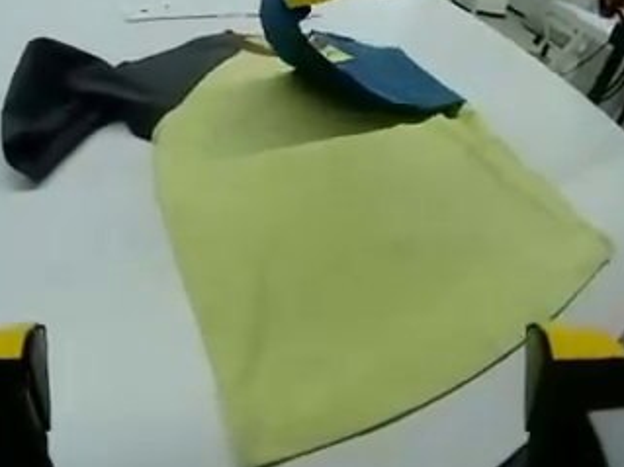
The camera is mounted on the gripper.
Query: Tell me how far into the scene point [114, 14] sits, measured from the camera. Tell me briefly.
Result: 44.9 cm from the camera.
Query: Work out how far point [18, 206] is from the camera's viewpoint. Tell me briefly.
Result: Point [18, 206] sits about 23.9 cm away.
Query: depth of the garment near [362, 235]
Tell me briefly.
Result: Its depth is about 29.0 cm.
Query: Point [225, 413] nearer to the lens than point [45, 213]?
Result: Yep
Query: Which is closer: point [392, 157], point [288, 301]? Tell me briefly.
Result: point [288, 301]
